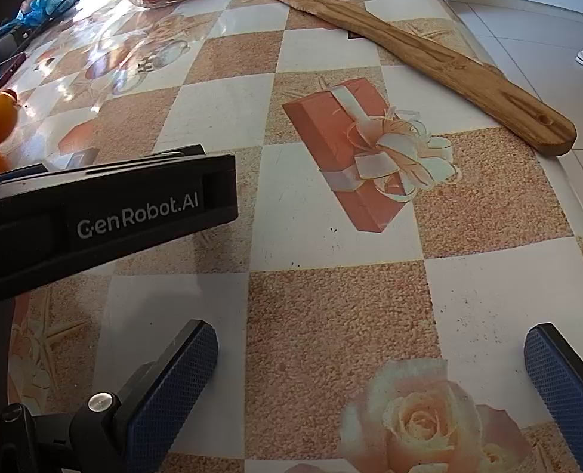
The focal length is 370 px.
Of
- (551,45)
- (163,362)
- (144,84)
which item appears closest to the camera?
(163,362)

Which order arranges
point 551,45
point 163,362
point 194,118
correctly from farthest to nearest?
point 551,45 > point 194,118 > point 163,362

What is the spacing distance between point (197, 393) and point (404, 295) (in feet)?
0.242

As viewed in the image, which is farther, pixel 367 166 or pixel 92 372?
pixel 367 166

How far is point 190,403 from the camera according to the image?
9.5 cm

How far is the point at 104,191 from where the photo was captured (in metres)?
0.078

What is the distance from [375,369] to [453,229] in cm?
6.1

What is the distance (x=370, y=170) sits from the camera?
0.151m

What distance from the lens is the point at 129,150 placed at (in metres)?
0.185

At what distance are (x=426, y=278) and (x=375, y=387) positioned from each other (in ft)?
0.137

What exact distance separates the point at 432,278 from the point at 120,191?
100 millimetres

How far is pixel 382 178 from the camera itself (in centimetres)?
14.8

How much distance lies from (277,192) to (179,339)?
75mm

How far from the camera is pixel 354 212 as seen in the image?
0.462 feet

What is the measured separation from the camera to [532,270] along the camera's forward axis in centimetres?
11.0

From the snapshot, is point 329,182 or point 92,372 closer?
point 92,372

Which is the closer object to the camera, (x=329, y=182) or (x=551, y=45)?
(x=329, y=182)

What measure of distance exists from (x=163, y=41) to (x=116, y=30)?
0.350 ft

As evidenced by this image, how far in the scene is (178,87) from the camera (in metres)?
0.214

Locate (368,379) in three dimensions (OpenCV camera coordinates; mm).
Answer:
(22, 44, 105)

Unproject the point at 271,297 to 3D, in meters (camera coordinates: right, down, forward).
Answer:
(-0.007, 0.021, 0.127)

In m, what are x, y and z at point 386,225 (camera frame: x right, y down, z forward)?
(0.036, -0.004, 0.135)

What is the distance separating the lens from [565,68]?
41.42 inches
